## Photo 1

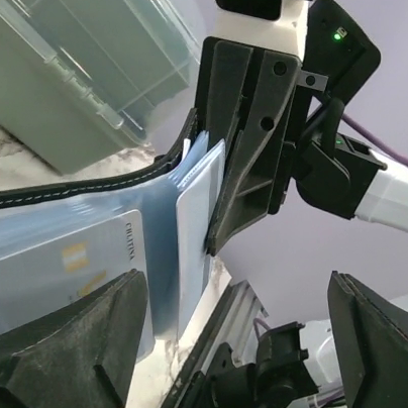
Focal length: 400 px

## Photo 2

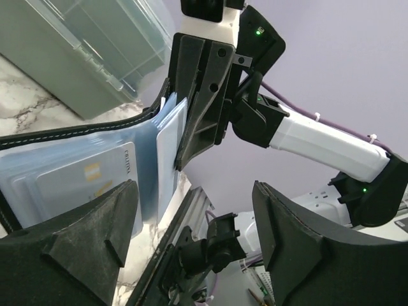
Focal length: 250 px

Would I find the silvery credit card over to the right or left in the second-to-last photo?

left

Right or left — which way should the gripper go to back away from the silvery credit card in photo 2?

right

